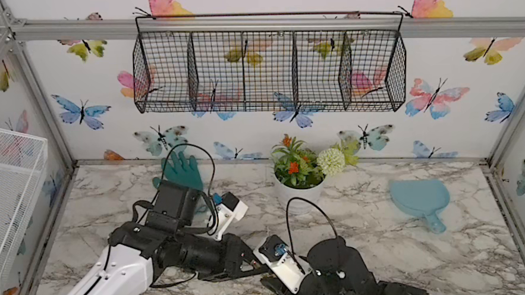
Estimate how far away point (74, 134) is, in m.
1.200
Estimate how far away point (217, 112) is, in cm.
116.9
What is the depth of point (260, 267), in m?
0.756
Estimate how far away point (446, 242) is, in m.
1.067
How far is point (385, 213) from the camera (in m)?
1.133
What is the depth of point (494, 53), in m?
1.028
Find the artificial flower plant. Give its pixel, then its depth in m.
(295, 165), 1.003 m
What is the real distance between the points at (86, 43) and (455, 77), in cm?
86.2
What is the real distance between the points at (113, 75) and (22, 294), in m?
0.553
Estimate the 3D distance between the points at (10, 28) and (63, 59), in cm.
11.9
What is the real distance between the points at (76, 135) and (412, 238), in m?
0.903
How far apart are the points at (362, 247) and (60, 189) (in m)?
0.826
